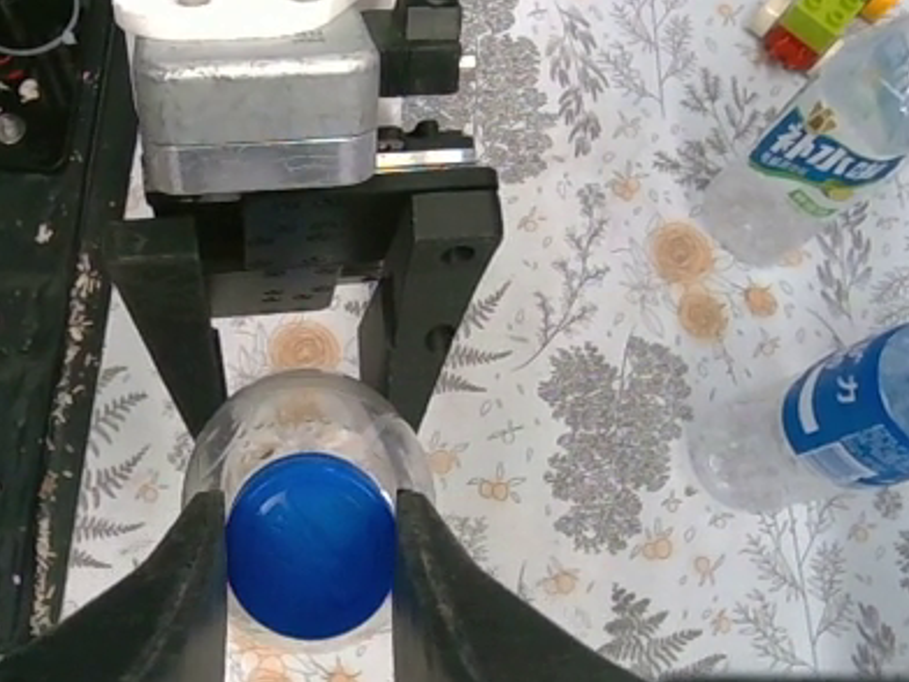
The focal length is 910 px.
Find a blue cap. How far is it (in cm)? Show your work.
Position in the image: (311, 525)
Endpoints: (311, 453), (311, 639)
Size in the image = 639 - 453 = 186 px
Actual size ≈ 2.9 cm
Depth = focal length · actual size / size in the image = 910 · 2.9 / 186 = 14.2 cm
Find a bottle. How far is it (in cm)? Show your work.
Position in the image: (905, 84)
Endpoints: (822, 67), (896, 165)
Size in the image = √((896 - 822)² + (165 - 67)²) = 123 px
Actual size ≈ 5.7 cm
Depth = focal length · actual size / size in the image = 910 · 5.7 / 123 = 42.2 cm
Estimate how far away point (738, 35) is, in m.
0.592
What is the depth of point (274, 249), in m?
0.239
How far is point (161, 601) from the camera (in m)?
0.096
